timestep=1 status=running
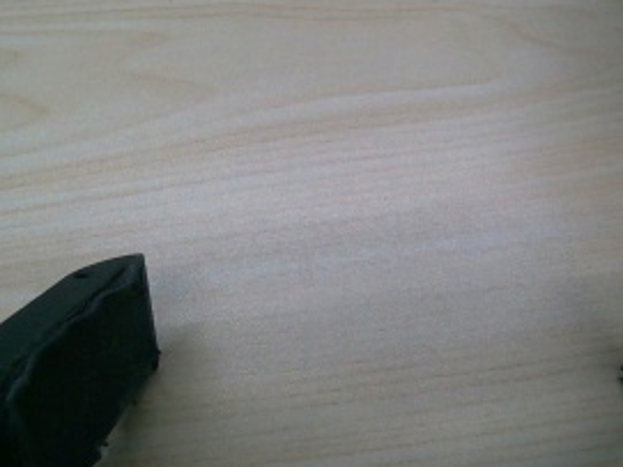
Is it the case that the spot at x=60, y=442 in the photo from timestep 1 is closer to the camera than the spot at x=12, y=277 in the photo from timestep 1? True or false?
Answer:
True
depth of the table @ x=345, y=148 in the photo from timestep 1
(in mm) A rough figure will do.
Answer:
Roughly 124 millimeters.
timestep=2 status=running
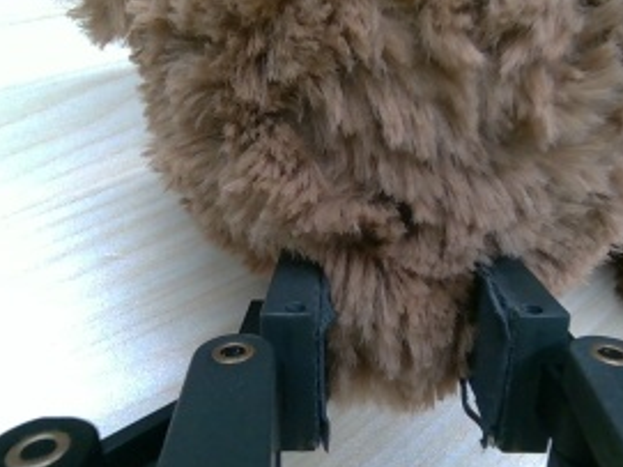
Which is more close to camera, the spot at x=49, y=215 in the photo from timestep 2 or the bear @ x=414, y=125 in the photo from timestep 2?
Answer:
the bear @ x=414, y=125 in the photo from timestep 2
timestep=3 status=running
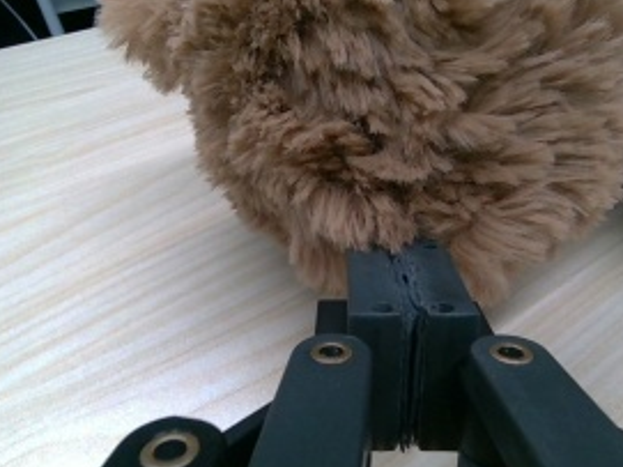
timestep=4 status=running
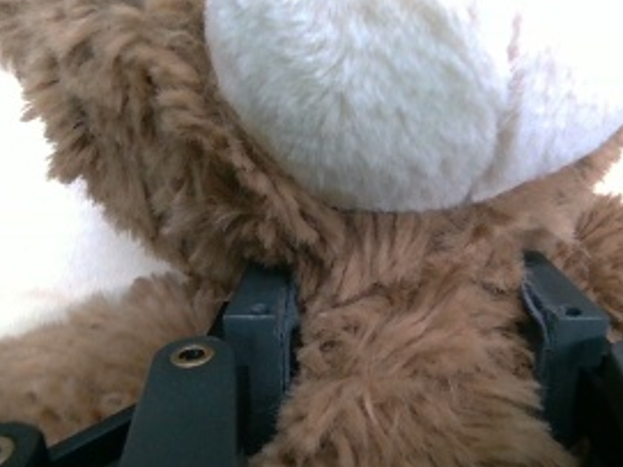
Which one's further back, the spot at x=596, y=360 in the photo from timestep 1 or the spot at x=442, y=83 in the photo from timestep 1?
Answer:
It's the spot at x=442, y=83 in the photo from timestep 1.
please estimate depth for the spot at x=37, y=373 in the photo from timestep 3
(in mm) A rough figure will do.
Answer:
I'd estimate 153 millimeters.
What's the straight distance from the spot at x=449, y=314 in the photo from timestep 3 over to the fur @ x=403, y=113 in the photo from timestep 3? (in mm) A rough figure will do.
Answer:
My estimate is 48 millimeters.
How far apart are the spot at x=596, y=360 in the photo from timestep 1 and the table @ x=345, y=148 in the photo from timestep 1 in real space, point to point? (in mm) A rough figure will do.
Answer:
Approximately 74 millimeters.
